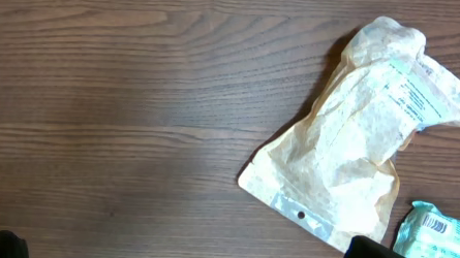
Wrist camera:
Should the TCP slide left or right to align with the teal packet? -> right
Test item: indicate whether the beige pouch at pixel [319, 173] is located left or right of the gripper. -> right
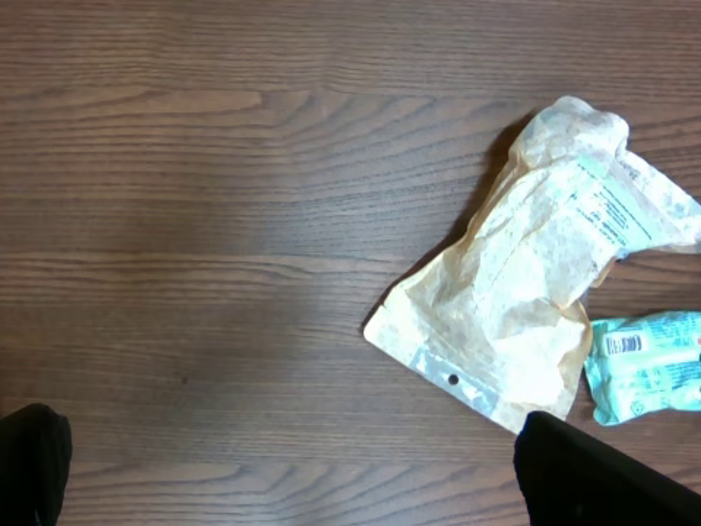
Should the TCP slide left or right to align with the teal packet? -> right
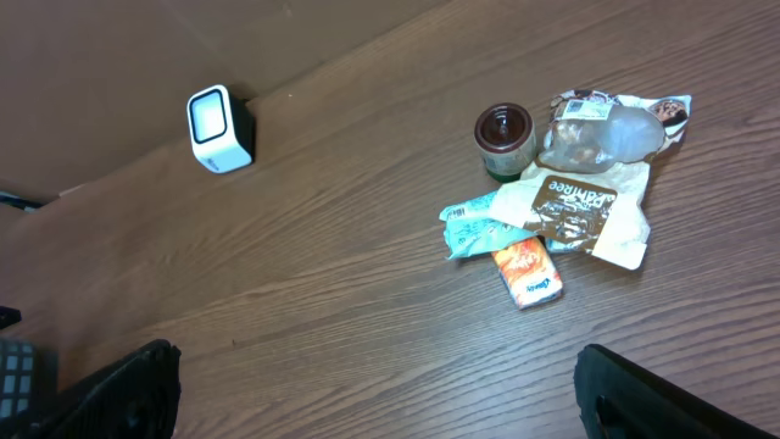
Should the TCP slide left or right to align with the orange packet at pixel [529, 273]? -> right
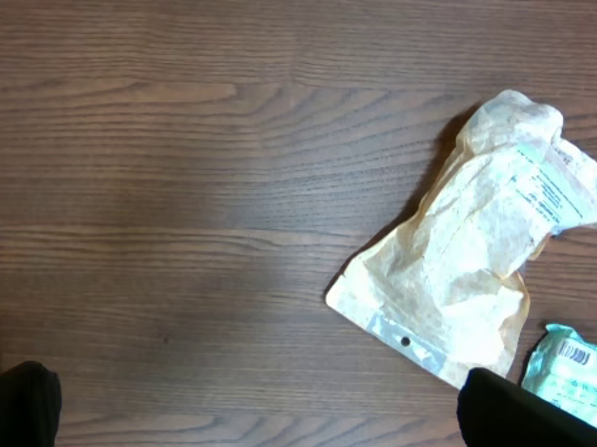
Should the TCP slide left or right to align with the teal packet? -> right
